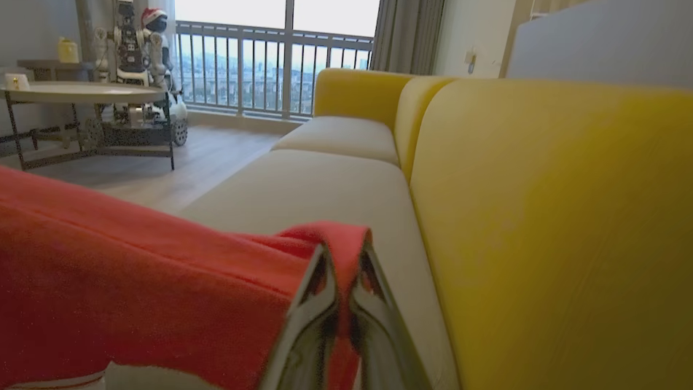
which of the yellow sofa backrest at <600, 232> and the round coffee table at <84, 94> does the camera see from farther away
The round coffee table

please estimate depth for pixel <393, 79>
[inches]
99.0 in

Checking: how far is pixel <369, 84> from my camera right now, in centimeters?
255.9 cm

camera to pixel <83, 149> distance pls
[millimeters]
2274 mm

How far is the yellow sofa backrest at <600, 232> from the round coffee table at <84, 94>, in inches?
81.5 in

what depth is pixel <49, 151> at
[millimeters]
2276 mm

